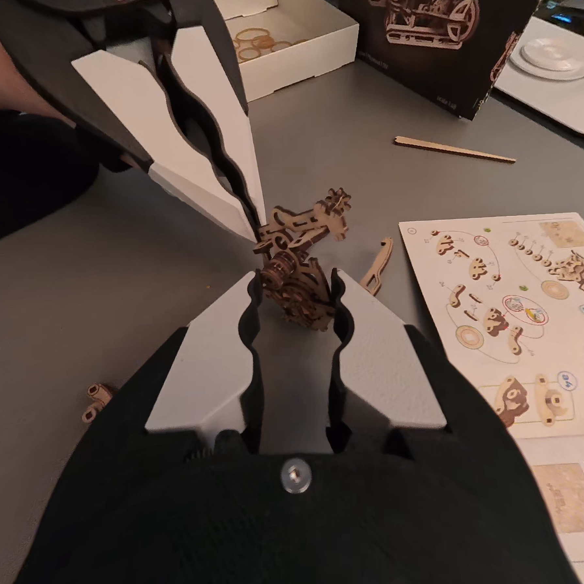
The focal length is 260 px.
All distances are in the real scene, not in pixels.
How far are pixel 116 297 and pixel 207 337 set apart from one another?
137 millimetres

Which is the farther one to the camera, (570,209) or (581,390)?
(570,209)

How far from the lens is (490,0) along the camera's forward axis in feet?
0.629

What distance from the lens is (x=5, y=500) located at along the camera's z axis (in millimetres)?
139

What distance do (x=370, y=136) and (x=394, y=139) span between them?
0.023 metres

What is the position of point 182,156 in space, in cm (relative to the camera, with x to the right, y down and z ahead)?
(-5.1, -6.4, 12.6)

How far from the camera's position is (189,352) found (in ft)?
0.273

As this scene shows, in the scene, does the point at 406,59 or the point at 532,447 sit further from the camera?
the point at 406,59

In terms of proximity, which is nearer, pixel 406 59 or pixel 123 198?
pixel 123 198

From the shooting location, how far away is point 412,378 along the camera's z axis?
0.073m

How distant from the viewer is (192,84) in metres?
0.127

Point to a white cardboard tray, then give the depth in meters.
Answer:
(292, 50), 0.265 meters

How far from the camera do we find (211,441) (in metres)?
0.066

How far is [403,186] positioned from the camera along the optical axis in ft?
0.724

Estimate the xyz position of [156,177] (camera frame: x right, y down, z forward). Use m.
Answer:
(-0.064, -0.054, 0.128)

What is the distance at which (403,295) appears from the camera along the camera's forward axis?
17.8 cm

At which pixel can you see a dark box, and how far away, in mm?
(437, 39), 233 mm

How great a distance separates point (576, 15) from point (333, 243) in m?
2.995

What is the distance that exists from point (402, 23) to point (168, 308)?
0.337 metres
